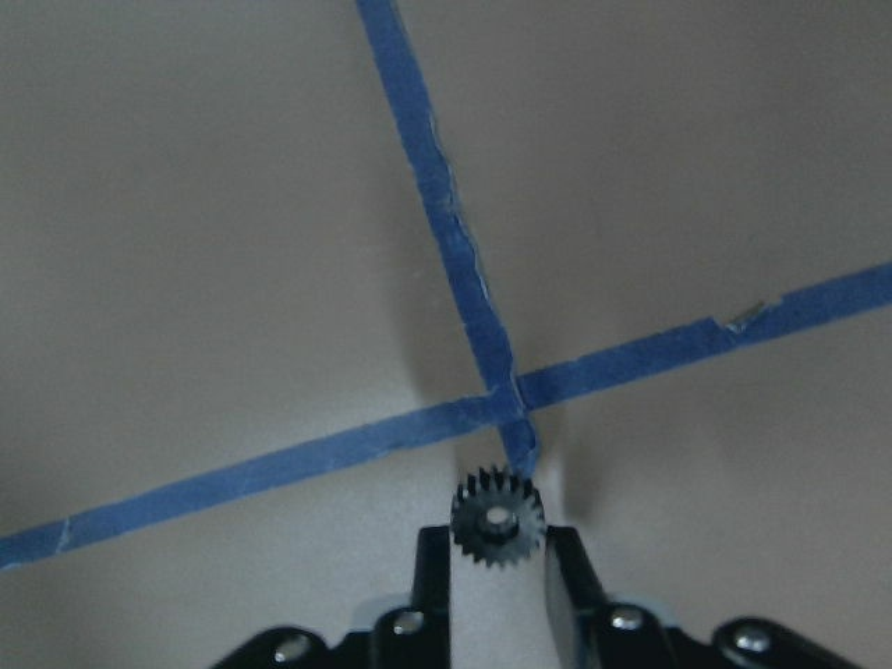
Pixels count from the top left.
Query: tell me up or down in the wrist image to point at the small black toothed bearing gear
Result: Up.
